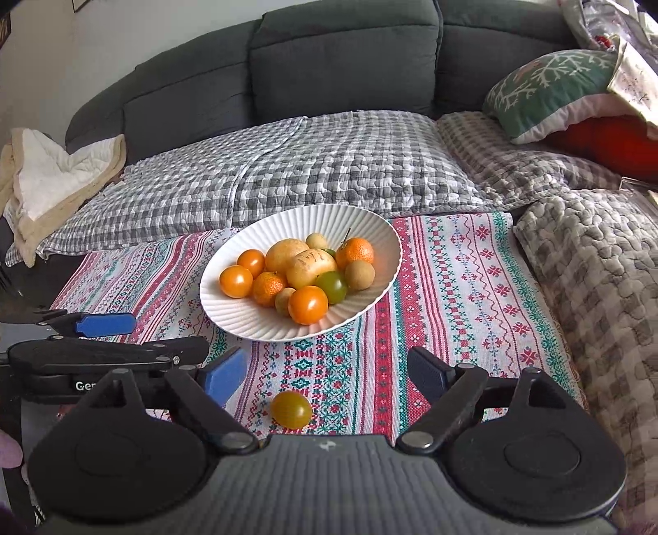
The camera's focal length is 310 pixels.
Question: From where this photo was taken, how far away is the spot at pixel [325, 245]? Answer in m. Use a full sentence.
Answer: The camera sees the spot at pixel [325, 245] at a depth of 0.347 m.

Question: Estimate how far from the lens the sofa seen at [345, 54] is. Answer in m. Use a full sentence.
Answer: The depth of the sofa seen at [345, 54] is 0.690 m.

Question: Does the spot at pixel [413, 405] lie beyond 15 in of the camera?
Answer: no

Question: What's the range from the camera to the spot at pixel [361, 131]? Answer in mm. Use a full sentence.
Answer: The camera is separated from the spot at pixel [361, 131] by 619 mm.

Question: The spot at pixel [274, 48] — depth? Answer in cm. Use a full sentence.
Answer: The spot at pixel [274, 48] sits 74.4 cm from the camera.

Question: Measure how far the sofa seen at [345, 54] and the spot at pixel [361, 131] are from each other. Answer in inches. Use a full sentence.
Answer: A straight line from the sofa seen at [345, 54] to the spot at pixel [361, 131] would be 12.4 in long.

